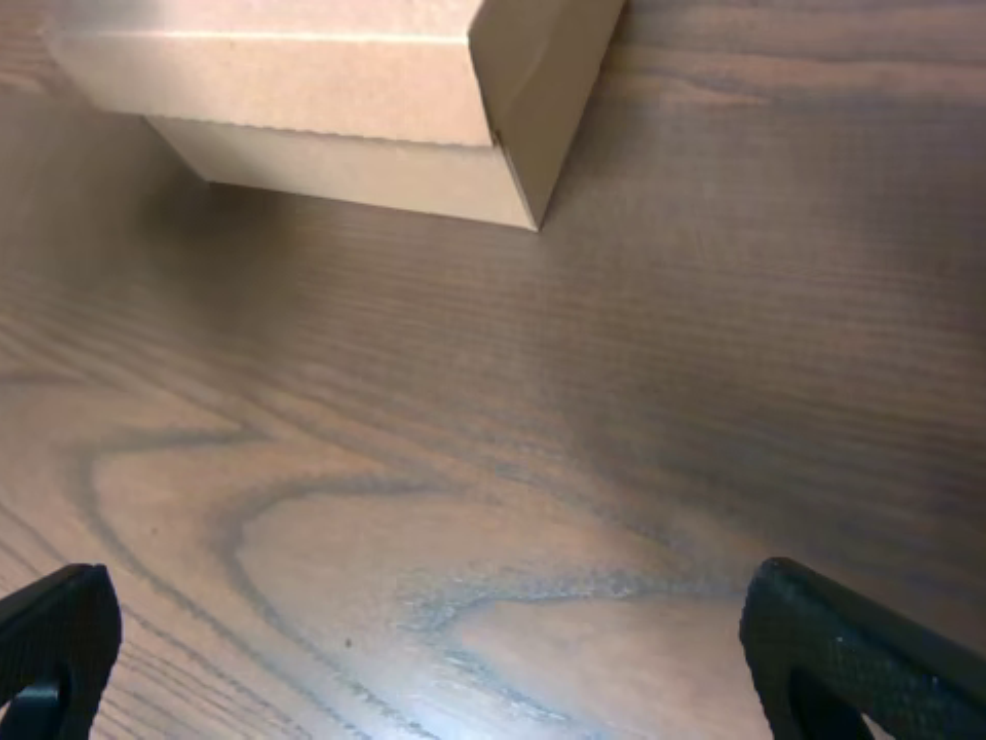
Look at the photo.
Does the ray from the fingers go within 30 millimetres of the box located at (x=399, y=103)? Return a boolean.
false
From where this photo was taken, how far away is the box? Roughly is fine. Spell it out.
two hundred fourteen millimetres
